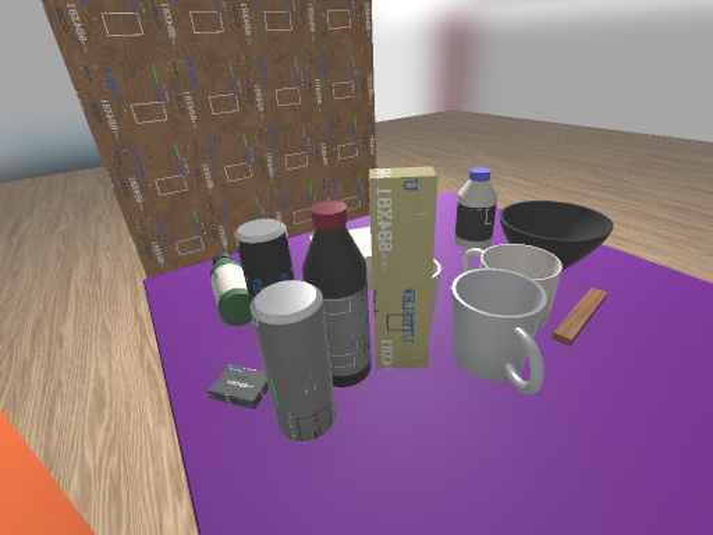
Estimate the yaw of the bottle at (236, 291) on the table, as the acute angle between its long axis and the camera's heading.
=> 23 degrees
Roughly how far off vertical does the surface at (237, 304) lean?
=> 0 degrees
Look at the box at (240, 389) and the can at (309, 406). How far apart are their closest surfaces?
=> 25 mm
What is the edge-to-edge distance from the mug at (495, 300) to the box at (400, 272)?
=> 22 mm
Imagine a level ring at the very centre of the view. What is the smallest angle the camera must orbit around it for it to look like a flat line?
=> 30 degrees
